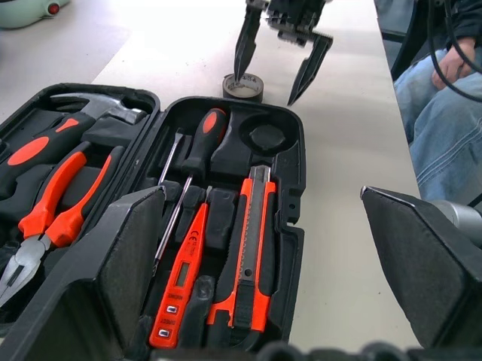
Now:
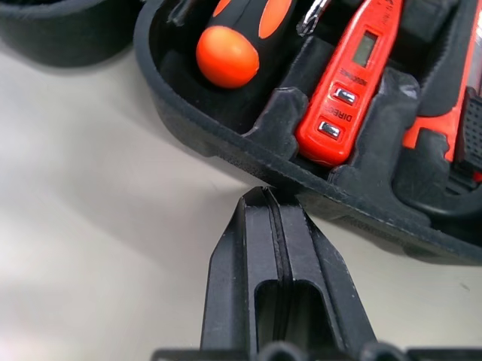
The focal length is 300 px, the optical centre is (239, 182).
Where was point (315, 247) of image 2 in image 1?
on the gripper
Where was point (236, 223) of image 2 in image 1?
on the gripper
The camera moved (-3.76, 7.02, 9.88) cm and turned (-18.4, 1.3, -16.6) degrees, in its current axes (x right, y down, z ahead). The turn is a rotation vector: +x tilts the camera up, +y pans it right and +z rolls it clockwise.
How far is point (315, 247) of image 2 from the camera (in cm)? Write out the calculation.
Match in image 1: it moves with the camera, so can't triangulate
Estimated depth ≈ 6.7 cm
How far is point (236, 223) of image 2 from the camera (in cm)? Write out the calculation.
Match in image 1: it moves with the camera, so can't triangulate
Estimated depth ≈ 7.5 cm
